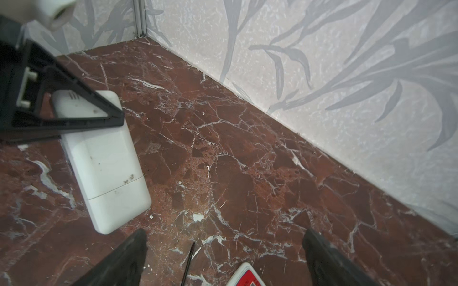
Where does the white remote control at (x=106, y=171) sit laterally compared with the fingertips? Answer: It comes to 111 millimetres left.
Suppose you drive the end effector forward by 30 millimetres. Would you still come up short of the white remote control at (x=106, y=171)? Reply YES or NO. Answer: YES
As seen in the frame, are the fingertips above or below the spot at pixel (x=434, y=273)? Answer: The fingertips appear above the spot at pixel (x=434, y=273) in the frame.
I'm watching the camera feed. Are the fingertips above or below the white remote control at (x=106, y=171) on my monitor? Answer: The fingertips appear below the white remote control at (x=106, y=171) in the shot.
